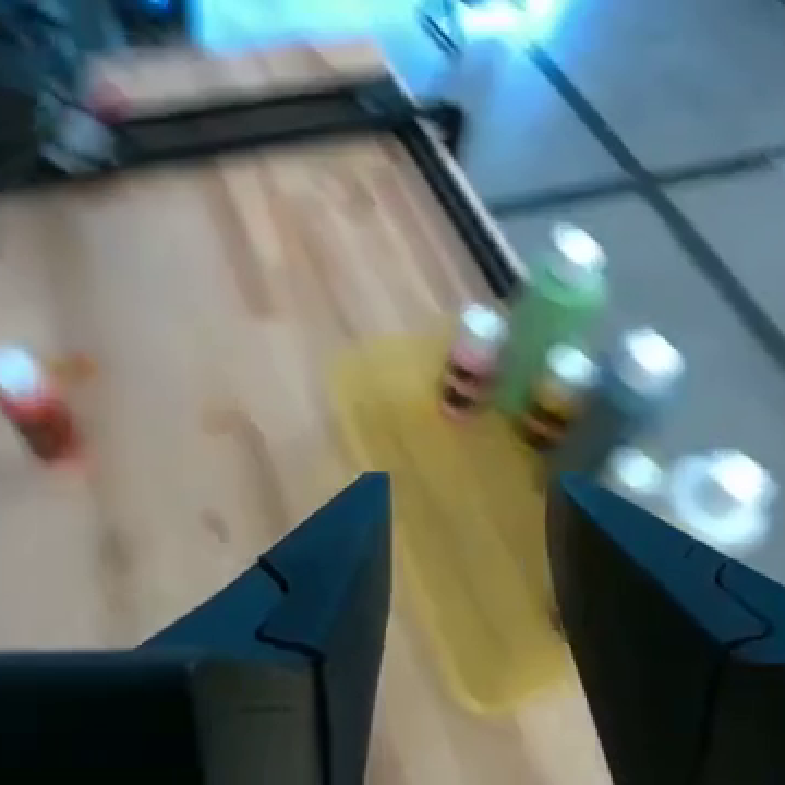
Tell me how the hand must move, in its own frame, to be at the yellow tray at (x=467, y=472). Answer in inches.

Go 1.0 inches right, 7.5 inches down and 14.7 inches forward.

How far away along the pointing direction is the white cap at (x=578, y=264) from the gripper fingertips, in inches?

Roughly 13.2 inches ahead of the tips.

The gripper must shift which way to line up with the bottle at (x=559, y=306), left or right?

Should be right.

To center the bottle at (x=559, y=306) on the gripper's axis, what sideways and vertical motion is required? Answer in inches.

The alignment correction needed for the bottle at (x=559, y=306) in the gripper's own frame is 3.1 inches right and 2.2 inches down.

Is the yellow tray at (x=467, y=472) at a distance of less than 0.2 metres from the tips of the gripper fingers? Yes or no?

no

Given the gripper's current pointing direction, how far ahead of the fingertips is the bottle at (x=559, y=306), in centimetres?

34.4 centimetres along the approach axis.

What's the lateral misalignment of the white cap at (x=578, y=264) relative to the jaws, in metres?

Estimate: 0.087 metres right.

